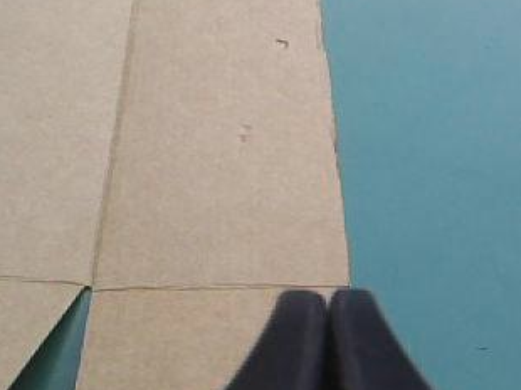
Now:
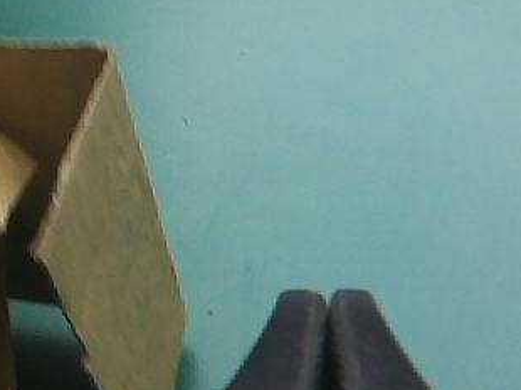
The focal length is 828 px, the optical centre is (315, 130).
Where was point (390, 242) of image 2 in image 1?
[402, 2]
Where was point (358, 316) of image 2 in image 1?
on the gripper
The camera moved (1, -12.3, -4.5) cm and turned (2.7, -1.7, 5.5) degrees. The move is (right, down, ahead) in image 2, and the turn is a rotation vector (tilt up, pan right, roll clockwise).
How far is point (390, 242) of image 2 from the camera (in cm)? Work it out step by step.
In image 1: (402, 2)
Lens distortion: small
With the camera's turn undone = (402, 2) rotated by (-2.7, 1.7, -5.5) degrees = (415, 32)
Shift in y = 32 - 242 = -210 px
Pixels from centre = 32 - 130 = -98 px
Depth = (focal length * move down - pixels from centre * move ahead) / shift = (828 * (-12.3) - (-98) * (-4.5)) / (-210) = (-10184.4 - 441) / (-210) = -10625.4 / (-210) = 50.6 cm
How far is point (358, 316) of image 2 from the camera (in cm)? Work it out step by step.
In image 1: it moves with the camera, so can't triangulate
Depth ~ 10.8 cm
